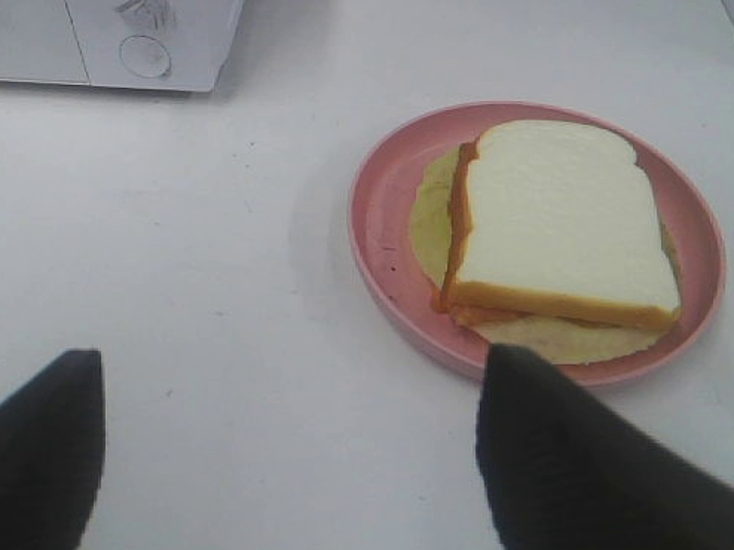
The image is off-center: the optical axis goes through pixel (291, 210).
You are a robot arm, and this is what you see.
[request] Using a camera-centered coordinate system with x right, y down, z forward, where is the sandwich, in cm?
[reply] 13.7, 2.6, 38.3
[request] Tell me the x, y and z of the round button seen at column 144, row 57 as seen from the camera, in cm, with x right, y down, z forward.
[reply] -10.1, -10.5, 51.8
